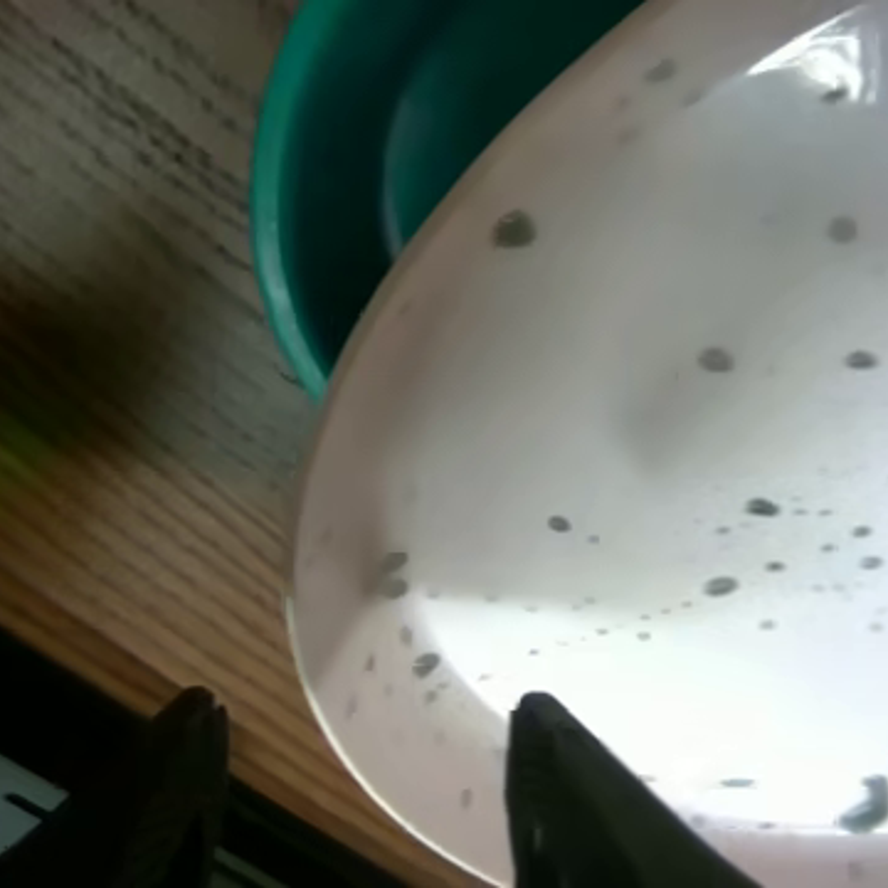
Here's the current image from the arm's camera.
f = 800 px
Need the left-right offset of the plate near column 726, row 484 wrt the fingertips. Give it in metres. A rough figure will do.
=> right 0.05 metres
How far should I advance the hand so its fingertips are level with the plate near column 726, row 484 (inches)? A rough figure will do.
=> 1 inch
